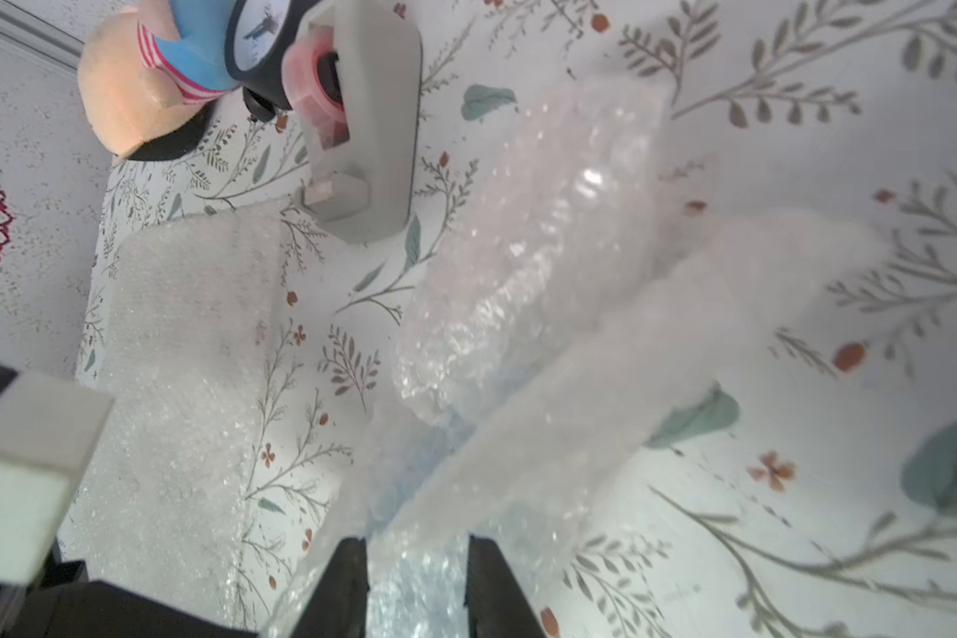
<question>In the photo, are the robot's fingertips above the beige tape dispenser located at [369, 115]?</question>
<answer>No.</answer>
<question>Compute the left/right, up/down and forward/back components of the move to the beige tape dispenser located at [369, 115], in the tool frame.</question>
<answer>1.0 in to the left; 2.6 in up; 7.3 in forward.</answer>
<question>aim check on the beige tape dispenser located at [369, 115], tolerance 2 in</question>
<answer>No.</answer>
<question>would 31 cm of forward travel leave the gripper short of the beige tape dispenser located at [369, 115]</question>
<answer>No.</answer>
